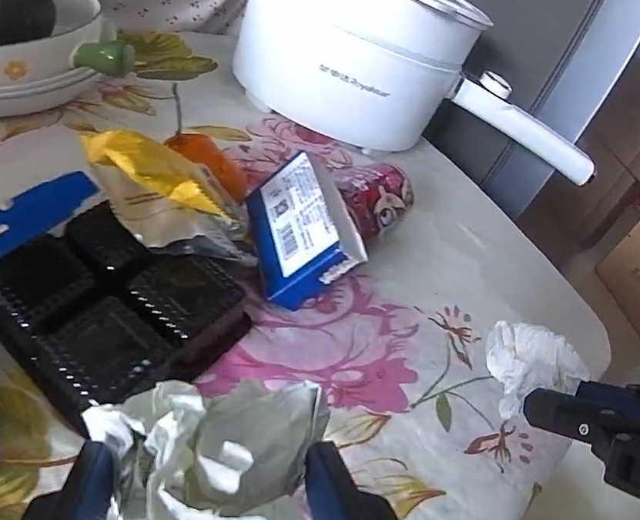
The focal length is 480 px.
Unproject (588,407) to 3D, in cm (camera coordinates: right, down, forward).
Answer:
(12.4, 5.8, 18.1)

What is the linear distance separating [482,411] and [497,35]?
0.511m

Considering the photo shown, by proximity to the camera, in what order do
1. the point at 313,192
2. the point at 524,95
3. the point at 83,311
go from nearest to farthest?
the point at 83,311 < the point at 313,192 < the point at 524,95

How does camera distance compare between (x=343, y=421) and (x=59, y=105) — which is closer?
(x=343, y=421)

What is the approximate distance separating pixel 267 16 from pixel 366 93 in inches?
4.42

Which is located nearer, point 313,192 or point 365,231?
point 313,192

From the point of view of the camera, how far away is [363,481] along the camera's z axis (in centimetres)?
22.7

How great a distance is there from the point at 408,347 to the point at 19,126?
0.337 meters

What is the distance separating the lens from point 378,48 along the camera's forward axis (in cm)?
37.1

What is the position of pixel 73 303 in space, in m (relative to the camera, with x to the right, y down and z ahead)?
(-0.114, 0.018, 0.199)

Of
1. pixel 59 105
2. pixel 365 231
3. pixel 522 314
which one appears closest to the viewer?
pixel 365 231

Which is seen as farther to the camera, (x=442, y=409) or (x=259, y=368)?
(x=442, y=409)

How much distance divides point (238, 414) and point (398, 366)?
0.635 ft

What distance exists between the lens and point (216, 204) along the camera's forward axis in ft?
0.748

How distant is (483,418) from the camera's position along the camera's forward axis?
29.0 centimetres

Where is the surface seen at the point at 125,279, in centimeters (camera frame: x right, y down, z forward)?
(-9.6, 0.8, 22.0)

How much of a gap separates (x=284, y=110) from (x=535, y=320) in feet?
0.961

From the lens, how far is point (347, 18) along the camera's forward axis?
35.7 cm

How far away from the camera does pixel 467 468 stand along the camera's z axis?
257 millimetres

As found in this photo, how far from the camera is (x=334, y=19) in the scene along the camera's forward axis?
36.1 centimetres

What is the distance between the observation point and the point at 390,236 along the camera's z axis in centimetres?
38.3

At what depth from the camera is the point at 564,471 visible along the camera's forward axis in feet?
1.548

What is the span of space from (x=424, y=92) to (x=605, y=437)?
0.344 metres
